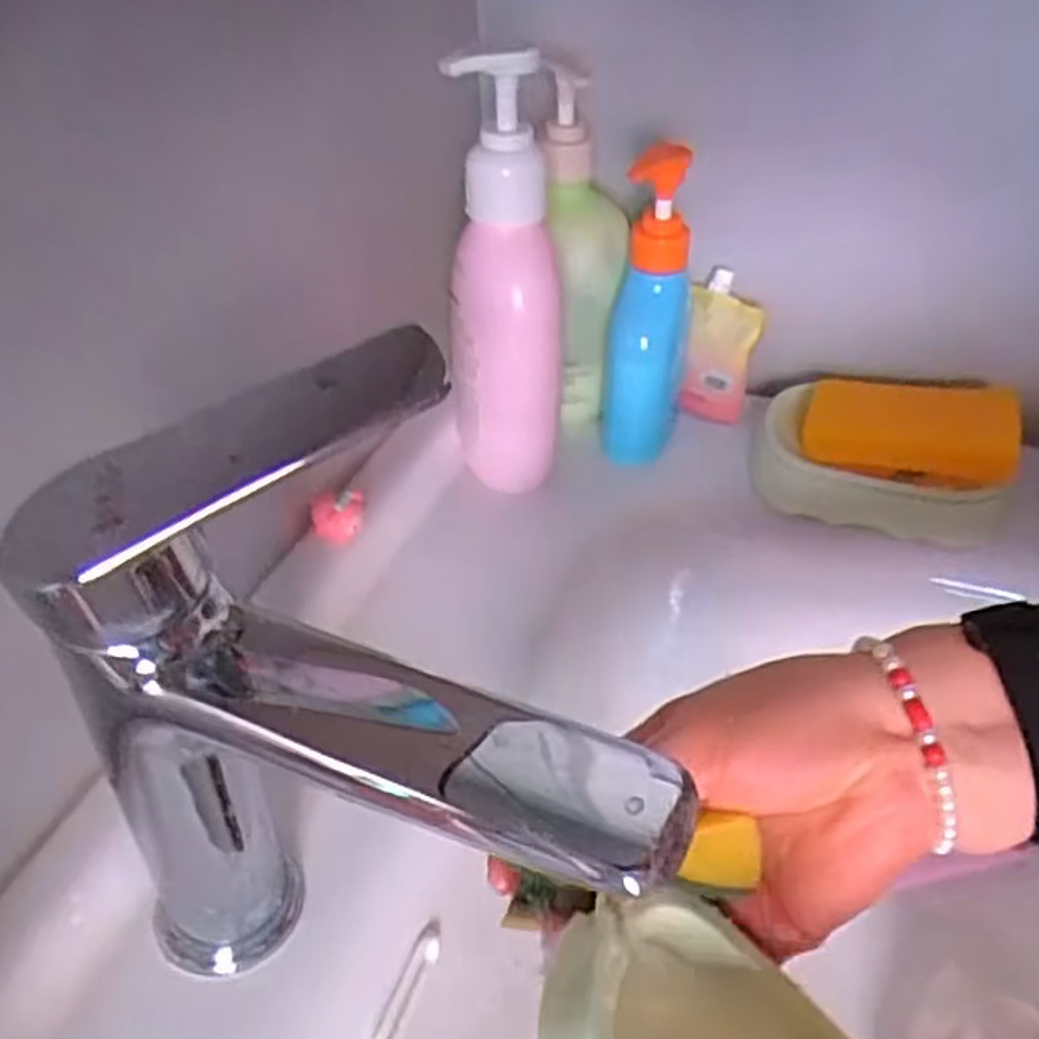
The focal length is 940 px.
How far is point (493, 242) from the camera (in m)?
0.446
